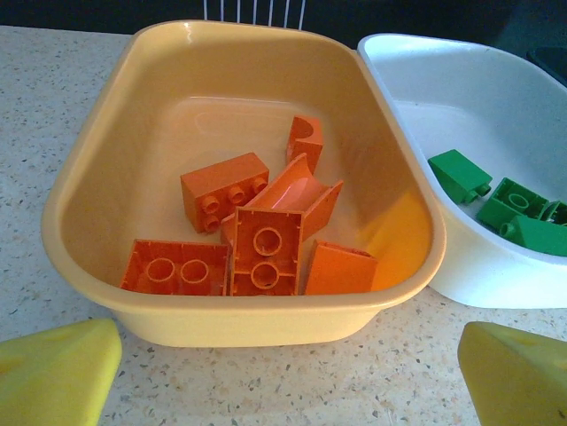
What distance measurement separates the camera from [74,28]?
0.38 metres

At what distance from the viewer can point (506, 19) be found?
0.44 meters

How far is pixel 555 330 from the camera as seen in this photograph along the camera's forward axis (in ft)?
0.64

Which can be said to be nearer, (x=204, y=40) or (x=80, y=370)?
(x=80, y=370)

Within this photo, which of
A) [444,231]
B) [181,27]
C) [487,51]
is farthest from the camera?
[487,51]

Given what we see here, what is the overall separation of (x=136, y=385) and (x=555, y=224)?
0.803 feet

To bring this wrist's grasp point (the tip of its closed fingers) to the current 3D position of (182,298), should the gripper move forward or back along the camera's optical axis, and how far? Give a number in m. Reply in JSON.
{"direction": "forward", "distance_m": 0.018}

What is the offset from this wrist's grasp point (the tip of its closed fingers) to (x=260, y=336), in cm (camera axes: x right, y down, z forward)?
(-1.1, 1.8, 5.2)

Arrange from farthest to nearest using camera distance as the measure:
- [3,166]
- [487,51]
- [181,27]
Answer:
[487,51] > [181,27] > [3,166]

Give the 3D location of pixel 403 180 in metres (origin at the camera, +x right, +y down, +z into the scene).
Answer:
(0.062, -0.016, 0.178)

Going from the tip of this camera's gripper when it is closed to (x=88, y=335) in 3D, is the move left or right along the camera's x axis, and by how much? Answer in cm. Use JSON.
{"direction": "left", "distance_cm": 4.8}

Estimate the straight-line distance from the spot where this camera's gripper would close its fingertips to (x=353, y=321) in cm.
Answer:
5.8

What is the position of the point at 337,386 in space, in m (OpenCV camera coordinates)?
(0.026, 0.082, 0.161)

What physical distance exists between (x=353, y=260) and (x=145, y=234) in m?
0.12

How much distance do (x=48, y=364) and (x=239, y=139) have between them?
0.22 meters

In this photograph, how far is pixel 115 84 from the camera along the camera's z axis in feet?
0.64

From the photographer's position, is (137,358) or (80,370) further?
(137,358)

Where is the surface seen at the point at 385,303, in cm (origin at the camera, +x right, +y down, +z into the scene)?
(3.6, 3.1, 12.0)

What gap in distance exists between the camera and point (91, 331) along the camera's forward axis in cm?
8.3

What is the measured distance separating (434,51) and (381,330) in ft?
0.85

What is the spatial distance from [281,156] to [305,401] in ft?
0.55

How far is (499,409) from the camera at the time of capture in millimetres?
77

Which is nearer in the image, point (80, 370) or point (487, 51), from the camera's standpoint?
point (80, 370)

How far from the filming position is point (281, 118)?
29.4 cm

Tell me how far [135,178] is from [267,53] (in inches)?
5.97

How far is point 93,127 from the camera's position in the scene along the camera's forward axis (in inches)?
6.51

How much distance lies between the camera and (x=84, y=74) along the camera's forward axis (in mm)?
318
